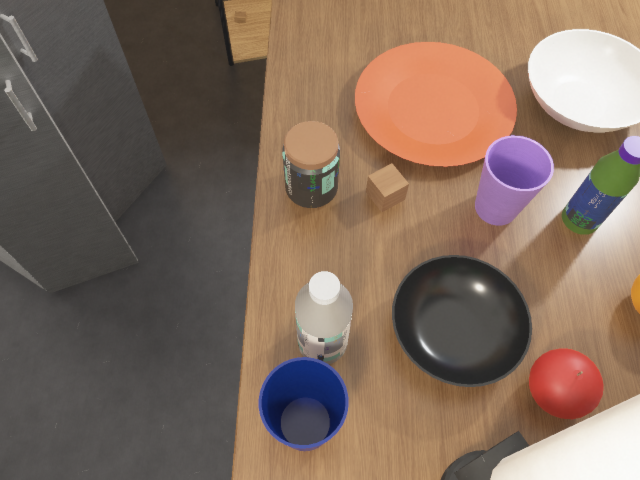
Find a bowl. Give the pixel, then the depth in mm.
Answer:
[587,80], 904 mm

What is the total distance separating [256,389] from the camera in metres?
0.680

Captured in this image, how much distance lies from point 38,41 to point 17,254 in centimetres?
53.1

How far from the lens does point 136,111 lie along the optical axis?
158.4 centimetres

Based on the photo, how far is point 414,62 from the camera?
91.2cm

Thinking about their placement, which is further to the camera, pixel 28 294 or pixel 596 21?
pixel 28 294

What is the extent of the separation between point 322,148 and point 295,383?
0.282 m

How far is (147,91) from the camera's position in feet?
6.544

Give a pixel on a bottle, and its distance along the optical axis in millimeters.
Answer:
(323, 318), 581 millimeters

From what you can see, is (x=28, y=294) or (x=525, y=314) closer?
(x=525, y=314)

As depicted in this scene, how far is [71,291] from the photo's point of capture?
1644 millimetres

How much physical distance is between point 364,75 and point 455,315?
15.51 inches

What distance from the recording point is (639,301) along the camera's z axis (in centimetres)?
69.7

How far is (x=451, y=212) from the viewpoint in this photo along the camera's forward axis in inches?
31.34

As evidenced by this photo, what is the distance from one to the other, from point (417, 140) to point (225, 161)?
110.9 cm

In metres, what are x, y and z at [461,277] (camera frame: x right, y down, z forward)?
(0.178, 0.047, 0.732)

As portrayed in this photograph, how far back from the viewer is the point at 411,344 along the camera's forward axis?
0.691 meters

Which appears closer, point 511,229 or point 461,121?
point 511,229

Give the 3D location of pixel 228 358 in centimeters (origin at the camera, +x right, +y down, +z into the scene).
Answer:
(-24.5, 31.7, 155.6)
